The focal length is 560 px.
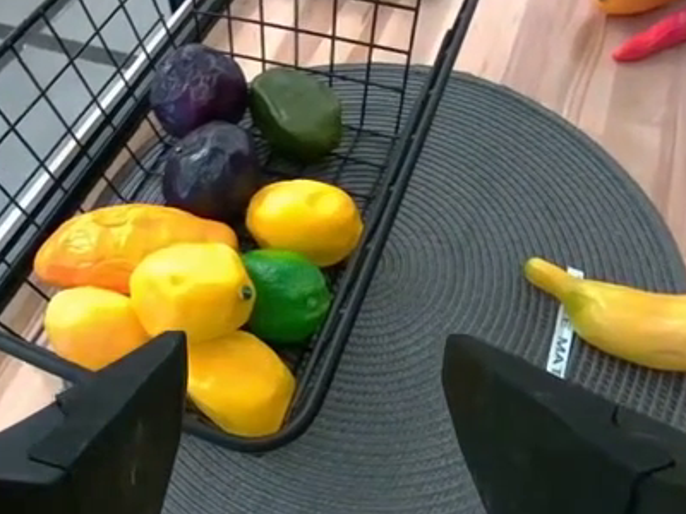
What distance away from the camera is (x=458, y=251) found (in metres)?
0.351

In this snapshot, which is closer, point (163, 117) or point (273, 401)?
point (273, 401)

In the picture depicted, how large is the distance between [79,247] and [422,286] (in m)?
0.199

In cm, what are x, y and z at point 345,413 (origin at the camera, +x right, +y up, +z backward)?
(0.1, -8.3, -29.6)

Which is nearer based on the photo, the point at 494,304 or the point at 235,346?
the point at 235,346

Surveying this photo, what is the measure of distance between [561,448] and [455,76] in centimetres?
39.7

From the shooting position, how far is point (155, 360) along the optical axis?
86 millimetres

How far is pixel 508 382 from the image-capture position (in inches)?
3.41

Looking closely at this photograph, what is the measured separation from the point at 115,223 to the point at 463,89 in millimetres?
271

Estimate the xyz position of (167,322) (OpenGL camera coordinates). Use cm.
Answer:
(-8.2, -3.1, -25.0)

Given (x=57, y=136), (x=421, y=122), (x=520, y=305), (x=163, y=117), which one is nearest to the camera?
(x=421, y=122)

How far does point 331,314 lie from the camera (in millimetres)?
262

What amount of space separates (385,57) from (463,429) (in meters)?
0.393

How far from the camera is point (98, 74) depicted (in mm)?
1602

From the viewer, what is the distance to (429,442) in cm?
28.9

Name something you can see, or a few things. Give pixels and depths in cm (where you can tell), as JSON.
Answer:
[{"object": "basket", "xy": [410, 107]}, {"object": "mango", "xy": [122, 242], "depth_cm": 29.4}, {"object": "round ribbed grey mat", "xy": [496, 295], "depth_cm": 33.5}]

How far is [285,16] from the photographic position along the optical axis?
478 millimetres

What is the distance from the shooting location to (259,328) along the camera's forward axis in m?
0.282
